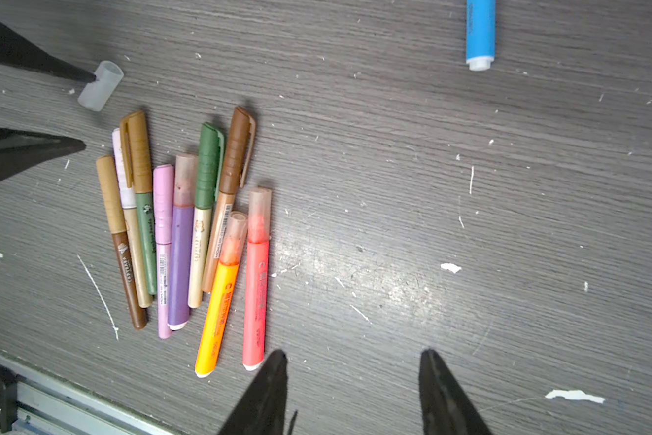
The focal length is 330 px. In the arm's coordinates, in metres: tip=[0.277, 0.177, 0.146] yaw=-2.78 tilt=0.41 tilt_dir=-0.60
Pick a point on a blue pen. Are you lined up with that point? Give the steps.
Blue pen: pixel (480, 24)
Where the gripper would land: (412, 230)
Error right in the image ~ 0.036 m
Error up in the image ~ 0.118 m
Image right, in the arm's axes = (cos(yaw), sin(yaw)) = (cos(-2.78), sin(-2.78)) = (-0.935, -0.354)
Image up, in the arm's axes = (-sin(yaw), cos(yaw)) = (0.354, -0.935)
Move = error right * image right + error up * image up = 0.036 * (-0.935, -0.354) + 0.118 * (0.354, -0.935) = (0.008, -0.123) m
New position = tip + move = (0.277, 0.177) + (0.008, -0.123) = (0.285, 0.054) m
Length of the move = sqrt(0.008**2 + (-0.123)**2) = 0.123 m
Lined up (within 0.02 m)? 0.123 >= 0.02, so no
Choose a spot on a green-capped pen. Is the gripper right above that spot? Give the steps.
Green-capped pen: pixel (210, 135)
Where the gripper would land: (412, 230)
Error right in the image ~ -0.144 m
Error up in the image ~ 0.059 m
Image right, in the arm's axes = (cos(yaw), sin(yaw)) = (cos(-2.78), sin(-2.78)) = (-0.935, -0.354)
Image up, in the arm's axes = (-sin(yaw), cos(yaw)) = (0.354, -0.935)
Move = error right * image right + error up * image up = -0.144 * (-0.935, -0.354) + 0.059 * (0.354, -0.935) = (0.156, -0.004) m
New position = tip + move = (0.277, 0.177) + (0.156, -0.004) = (0.433, 0.173) m
Length of the move = sqrt(0.156**2 + (-0.004)**2) = 0.156 m
Lined up (within 0.02 m)? 0.156 >= 0.02, so no
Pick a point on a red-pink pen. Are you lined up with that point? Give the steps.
Red-pink pen: pixel (259, 199)
Where the gripper would land: (412, 230)
Error right in the image ~ -0.107 m
Error up in the image ~ 0.016 m
Image right, in the arm's axes = (cos(yaw), sin(yaw)) = (cos(-2.78), sin(-2.78)) = (-0.935, -0.354)
Image up, in the arm's axes = (-sin(yaw), cos(yaw)) = (0.354, -0.935)
Move = error right * image right + error up * image up = -0.107 * (-0.935, -0.354) + 0.016 * (0.354, -0.935) = (0.106, 0.023) m
New position = tip + move = (0.277, 0.177) + (0.106, 0.023) = (0.383, 0.200) m
Length of the move = sqrt(0.106**2 + 0.023**2) = 0.108 m
Lined up (within 0.02 m)? 0.108 >= 0.02, so no
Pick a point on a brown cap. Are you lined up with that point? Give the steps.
Brown cap: pixel (105, 163)
Where the gripper would land: (412, 230)
Error right in the image ~ -0.241 m
Error up in the image ~ 0.038 m
Image right, in the arm's axes = (cos(yaw), sin(yaw)) = (cos(-2.78), sin(-2.78)) = (-0.935, -0.354)
Image up, in the arm's axes = (-sin(yaw), cos(yaw)) = (0.354, -0.935)
Move = error right * image right + error up * image up = -0.241 * (-0.935, -0.354) + 0.038 * (0.354, -0.935) = (0.239, 0.050) m
New position = tip + move = (0.277, 0.177) + (0.239, 0.050) = (0.516, 0.227) m
Length of the move = sqrt(0.239**2 + 0.050**2) = 0.244 m
Lined up (within 0.02 m)? 0.244 >= 0.02, so no
